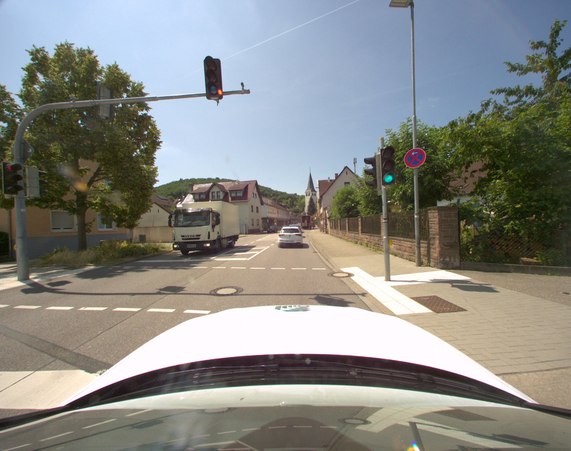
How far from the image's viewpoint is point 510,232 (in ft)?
19.7

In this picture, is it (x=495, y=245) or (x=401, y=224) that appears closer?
(x=495, y=245)

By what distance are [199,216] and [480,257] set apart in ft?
43.7

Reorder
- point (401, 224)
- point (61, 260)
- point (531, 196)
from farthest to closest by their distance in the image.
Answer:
1. point (61, 260)
2. point (401, 224)
3. point (531, 196)

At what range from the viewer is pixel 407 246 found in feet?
25.7

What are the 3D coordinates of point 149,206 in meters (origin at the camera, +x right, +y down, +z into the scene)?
(-8.07, -1.01, 12.31)

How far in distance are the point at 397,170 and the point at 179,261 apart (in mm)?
10098

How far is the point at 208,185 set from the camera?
49.9 metres

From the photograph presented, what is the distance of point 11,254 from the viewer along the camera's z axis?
1299 centimetres

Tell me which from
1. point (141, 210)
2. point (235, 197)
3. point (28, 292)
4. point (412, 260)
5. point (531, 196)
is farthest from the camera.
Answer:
point (235, 197)

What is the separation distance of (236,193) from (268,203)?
59.5 feet

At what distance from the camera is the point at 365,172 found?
5766 millimetres

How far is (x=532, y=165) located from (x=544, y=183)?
87cm

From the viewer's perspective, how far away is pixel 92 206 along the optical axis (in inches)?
436

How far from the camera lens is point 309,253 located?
11498 millimetres

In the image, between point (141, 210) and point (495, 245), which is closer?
point (495, 245)

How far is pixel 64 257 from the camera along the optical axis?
9.25 meters

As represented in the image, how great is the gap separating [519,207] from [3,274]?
16719 mm

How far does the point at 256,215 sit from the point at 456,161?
4376cm

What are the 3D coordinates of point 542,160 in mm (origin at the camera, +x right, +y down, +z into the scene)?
(6937, -1725, 5852)

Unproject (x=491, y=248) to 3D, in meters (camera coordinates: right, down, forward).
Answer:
(6.31, 0.75, 6.68)

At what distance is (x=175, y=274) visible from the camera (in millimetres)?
6905

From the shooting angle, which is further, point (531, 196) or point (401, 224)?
point (401, 224)
